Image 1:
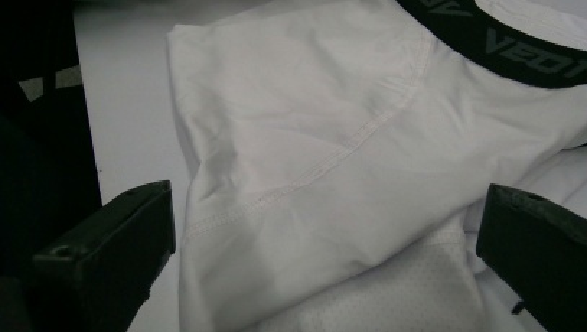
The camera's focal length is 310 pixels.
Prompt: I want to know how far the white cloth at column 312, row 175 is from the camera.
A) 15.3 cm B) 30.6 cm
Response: A

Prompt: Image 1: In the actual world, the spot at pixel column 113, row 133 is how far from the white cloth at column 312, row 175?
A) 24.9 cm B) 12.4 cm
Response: B

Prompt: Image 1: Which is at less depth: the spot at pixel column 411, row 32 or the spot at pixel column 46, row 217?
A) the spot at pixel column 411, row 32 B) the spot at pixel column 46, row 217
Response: B

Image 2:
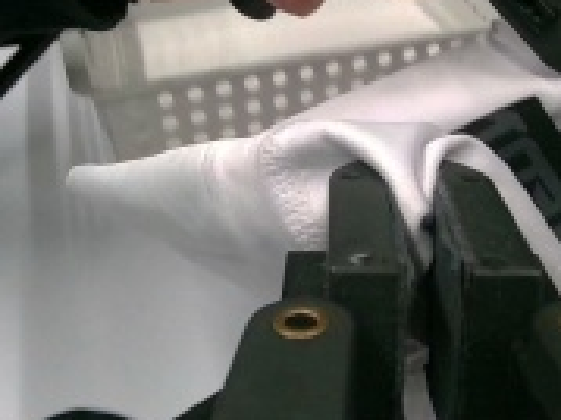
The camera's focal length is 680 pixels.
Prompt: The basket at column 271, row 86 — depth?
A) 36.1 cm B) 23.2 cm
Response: A

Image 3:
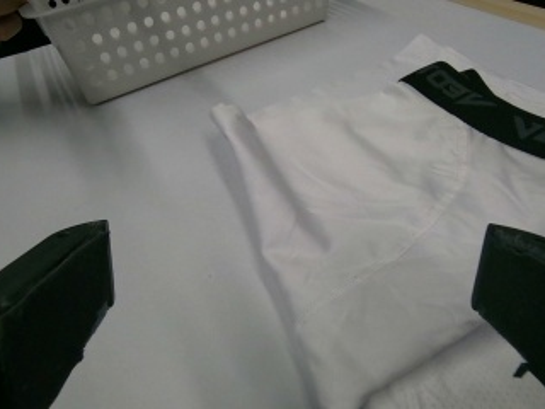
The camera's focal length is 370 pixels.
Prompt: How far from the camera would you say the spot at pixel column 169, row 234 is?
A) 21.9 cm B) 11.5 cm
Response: A

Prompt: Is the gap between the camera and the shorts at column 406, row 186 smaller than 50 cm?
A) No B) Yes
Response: B

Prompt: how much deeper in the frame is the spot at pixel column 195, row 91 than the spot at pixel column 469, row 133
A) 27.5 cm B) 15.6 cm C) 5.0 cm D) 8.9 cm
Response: D

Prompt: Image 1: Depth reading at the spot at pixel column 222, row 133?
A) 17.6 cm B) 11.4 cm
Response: A

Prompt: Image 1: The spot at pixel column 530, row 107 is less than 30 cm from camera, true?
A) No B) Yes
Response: B

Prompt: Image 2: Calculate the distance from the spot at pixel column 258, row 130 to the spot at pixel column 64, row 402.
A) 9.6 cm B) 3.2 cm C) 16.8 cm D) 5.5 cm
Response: C

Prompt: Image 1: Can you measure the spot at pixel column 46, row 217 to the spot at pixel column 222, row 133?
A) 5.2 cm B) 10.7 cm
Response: B

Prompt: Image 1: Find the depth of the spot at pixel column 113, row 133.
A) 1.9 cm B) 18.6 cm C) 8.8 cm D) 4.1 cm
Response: B

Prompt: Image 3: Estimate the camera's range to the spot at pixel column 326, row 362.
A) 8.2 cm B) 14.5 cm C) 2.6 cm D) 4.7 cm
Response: B

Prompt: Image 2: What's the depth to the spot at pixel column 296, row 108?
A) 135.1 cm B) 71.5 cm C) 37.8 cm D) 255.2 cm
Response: C

